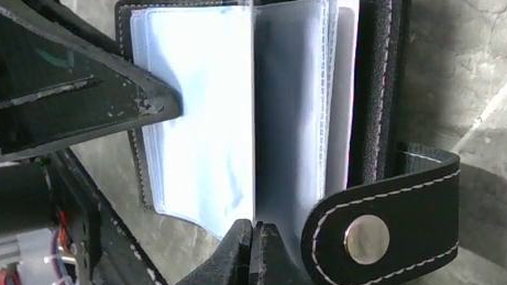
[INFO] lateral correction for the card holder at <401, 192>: Right.
